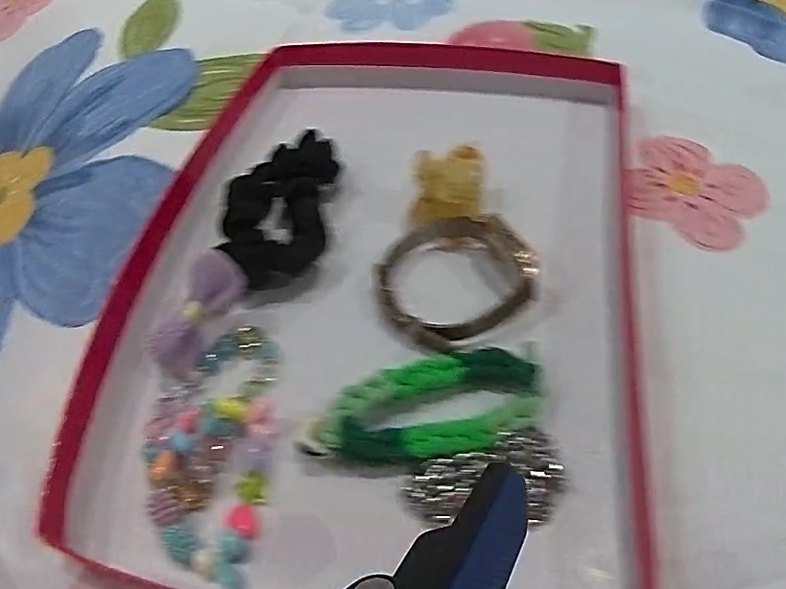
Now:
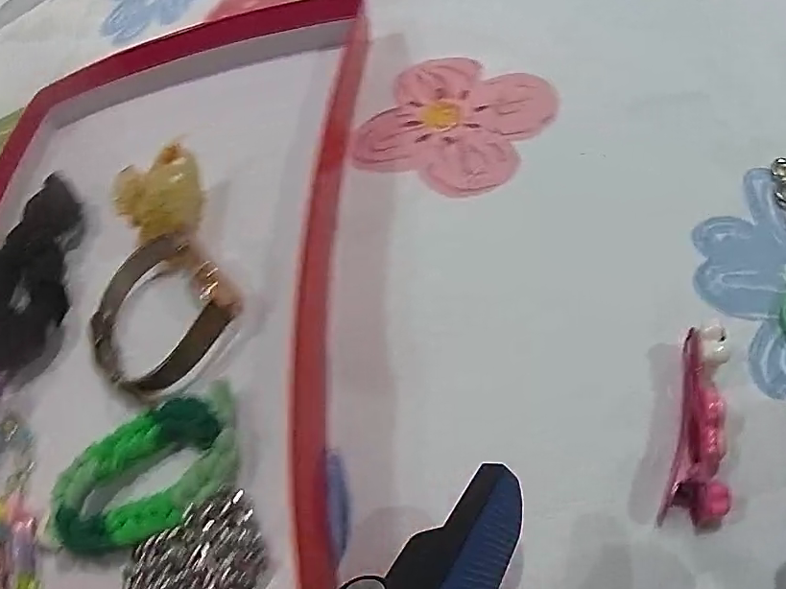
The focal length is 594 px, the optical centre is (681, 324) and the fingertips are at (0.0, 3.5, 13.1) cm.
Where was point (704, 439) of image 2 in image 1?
out of view
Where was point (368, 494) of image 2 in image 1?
[658, 449]
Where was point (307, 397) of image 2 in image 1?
[630, 368]
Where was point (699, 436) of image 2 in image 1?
out of view
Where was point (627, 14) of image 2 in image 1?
out of view
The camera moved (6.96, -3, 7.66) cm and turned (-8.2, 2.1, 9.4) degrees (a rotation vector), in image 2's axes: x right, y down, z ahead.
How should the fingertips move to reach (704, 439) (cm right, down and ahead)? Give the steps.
Same point in image 1: out of view, so can't triangulate
Depth by eye ≈ 15.8 cm
Right of the camera = (x - centre x) · depth / focal length = (704 - 681) · 15.8 / 594 = 0.6 cm
Down from the camera = (y - centre y) · depth / focal length = (439 - 324) · 15.8 / 594 = 3.1 cm
From the fingertips = (right, down, depth) - fingertips = (0.6, 3.1, 15.8) - (0.0, 3.5, 13.1) = (0.6, -0.4, 2.7) cm
Would closing now pinch that exact spot? no
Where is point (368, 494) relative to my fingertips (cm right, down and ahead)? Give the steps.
Same point in image 1: (658, 449)
Lens distortion: too large to triangulate
Depth by eye ≈ 13.7 cm
Right of the camera ≈ -8.3 cm
Down from the camera ≈ 4.5 cm
From the fingertips = (right, down, depth) - fingertips = (-8.3, 4.5, 13.7) - (0.0, 3.5, 13.1) = (-8.3, 1.0, 0.6) cm
Would closing now pinch that exact spot? no
